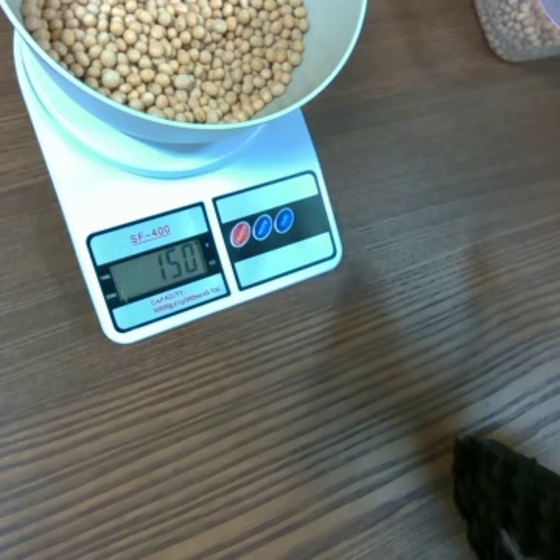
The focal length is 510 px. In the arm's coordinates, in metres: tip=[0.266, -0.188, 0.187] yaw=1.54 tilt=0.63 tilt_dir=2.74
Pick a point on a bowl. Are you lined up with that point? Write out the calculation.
Bowl: at (338, 58)
Going straight down, the gripper lands at: (140, 381)
Offset right in the image ~ 0.075 m
Offset up in the image ~ 0.151 m
Image right, in the arm's axes = (cos(yaw), sin(yaw)) = (cos(1.54), sin(1.54)) = (0.031, 1.000)
Image up, in the arm's axes = (-sin(yaw), cos(yaw)) = (-1.000, 0.031)
Move = offset right * image right + offset up * image up = 0.075 * (0.031, 1.000) + 0.151 * (-1.000, 0.031) = (-0.149, 0.080) m
New position = tip + move = (0.266, -0.188) + (-0.149, 0.080) = (0.117, -0.108) m
Length of the move = sqrt((-0.149)**2 + 0.080**2) = 0.169 m
Lined up (within 0.02 m)? 0.169 >= 0.02, so no
